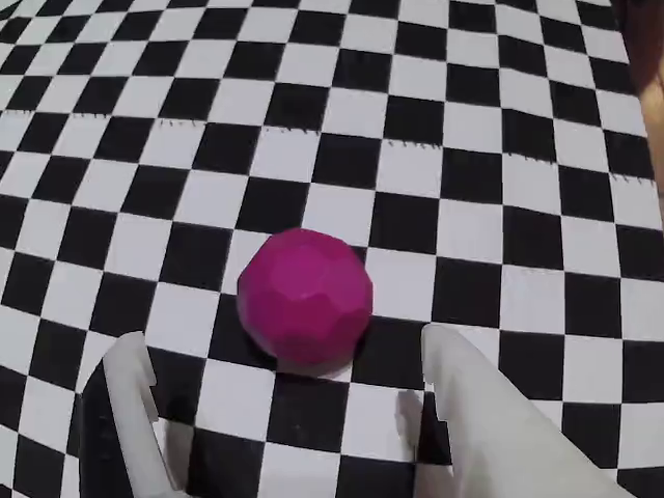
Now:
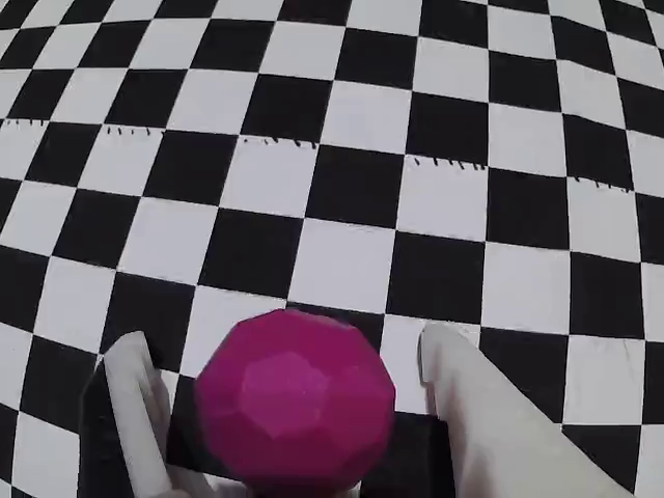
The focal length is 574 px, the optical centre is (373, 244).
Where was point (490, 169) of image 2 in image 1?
[444, 148]
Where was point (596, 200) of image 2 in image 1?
[524, 170]
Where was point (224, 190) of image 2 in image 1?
[253, 164]
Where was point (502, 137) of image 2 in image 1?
[454, 126]
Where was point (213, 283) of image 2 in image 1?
[245, 228]
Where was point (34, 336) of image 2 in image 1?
[104, 272]
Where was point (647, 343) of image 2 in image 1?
[566, 273]
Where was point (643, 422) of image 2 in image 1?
[566, 333]
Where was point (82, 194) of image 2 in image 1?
[143, 168]
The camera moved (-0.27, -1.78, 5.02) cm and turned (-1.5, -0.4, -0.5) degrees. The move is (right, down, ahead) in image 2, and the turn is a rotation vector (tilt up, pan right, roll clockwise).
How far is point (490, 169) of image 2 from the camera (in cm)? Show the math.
Same point in image 1: (444, 148)
Lens distortion: small
Corrected for the turn = (444, 148) rotated by (1.5, 0.4, 0.5) degrees = (449, 133)
Parallax in x = 449 − 490 = -41 px
Pixels from centre = 449 − 373 = 76 px
Depth = (focal length × move right − pixels from centre × move ahead) / parallax = (574 × (-0.27) − 76 × 5.02) / (-41) = (-154.98 − 381.52) / (-41) = -536.5 / (-41) = 13.1 cm
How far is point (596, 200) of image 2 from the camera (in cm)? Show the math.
Same point in image 1: (524, 170)
Lens distortion: too large to triangulate
Depth by eye ≈ 12.9 cm
